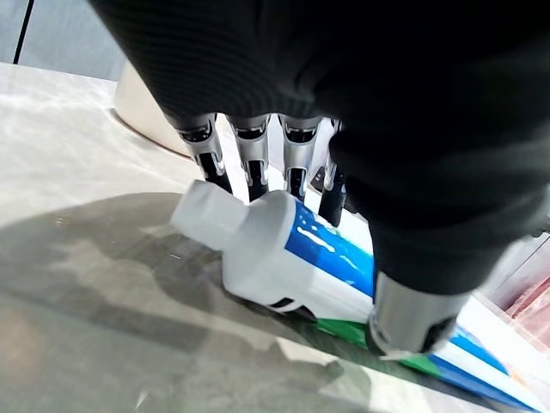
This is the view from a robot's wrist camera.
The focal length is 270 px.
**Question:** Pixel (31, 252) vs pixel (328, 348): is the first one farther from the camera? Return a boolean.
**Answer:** False

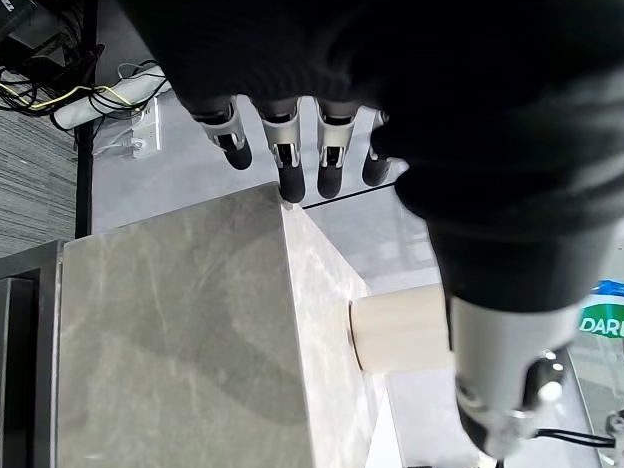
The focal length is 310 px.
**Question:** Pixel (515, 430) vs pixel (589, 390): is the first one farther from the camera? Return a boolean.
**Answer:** False

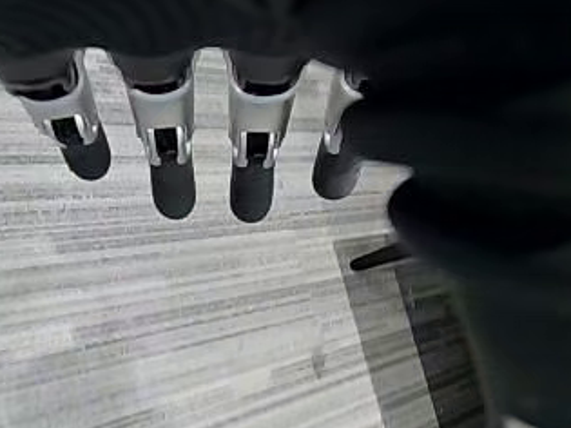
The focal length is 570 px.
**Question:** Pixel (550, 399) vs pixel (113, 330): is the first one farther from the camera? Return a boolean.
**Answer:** False

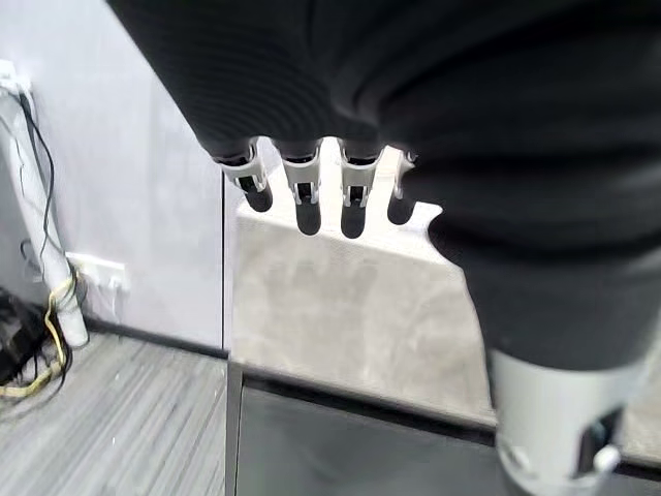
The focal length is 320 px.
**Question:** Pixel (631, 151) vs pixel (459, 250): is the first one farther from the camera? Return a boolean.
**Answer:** False

